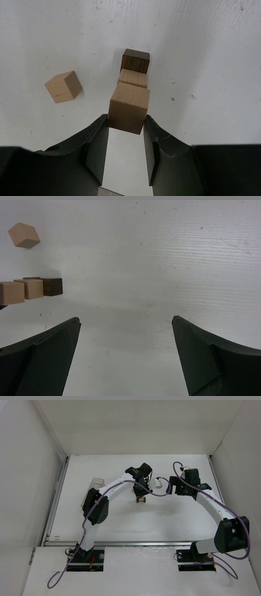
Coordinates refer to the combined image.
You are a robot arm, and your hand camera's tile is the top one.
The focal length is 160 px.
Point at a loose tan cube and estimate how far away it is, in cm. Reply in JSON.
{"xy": [63, 87], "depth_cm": 19.5}
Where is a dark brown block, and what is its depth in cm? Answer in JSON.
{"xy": [135, 60], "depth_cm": 17.1}
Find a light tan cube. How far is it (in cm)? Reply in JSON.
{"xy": [129, 107], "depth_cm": 12.1}
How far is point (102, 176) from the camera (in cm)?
11.7
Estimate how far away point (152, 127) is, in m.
0.106
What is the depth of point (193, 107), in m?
0.227
